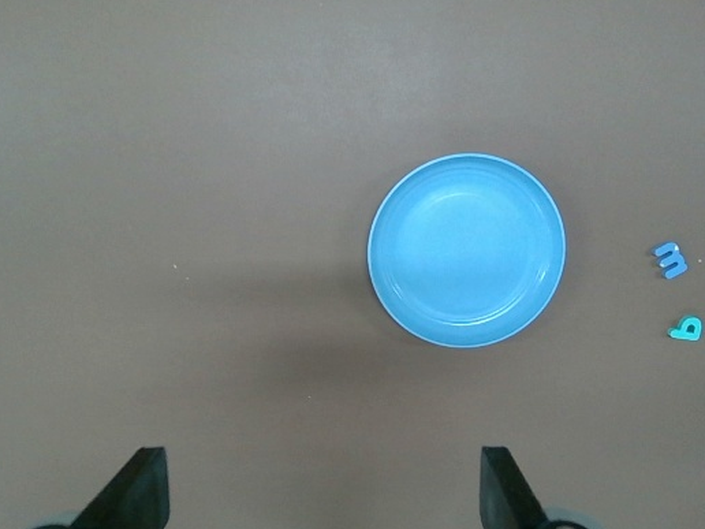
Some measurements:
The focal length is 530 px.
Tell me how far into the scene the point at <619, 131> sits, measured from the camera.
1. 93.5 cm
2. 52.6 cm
2

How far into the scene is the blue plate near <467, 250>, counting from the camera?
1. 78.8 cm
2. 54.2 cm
2

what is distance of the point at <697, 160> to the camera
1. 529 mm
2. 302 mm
1

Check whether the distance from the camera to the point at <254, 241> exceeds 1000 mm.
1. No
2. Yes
1

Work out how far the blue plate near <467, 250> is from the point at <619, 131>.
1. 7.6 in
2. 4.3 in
1

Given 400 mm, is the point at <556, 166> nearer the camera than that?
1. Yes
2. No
2

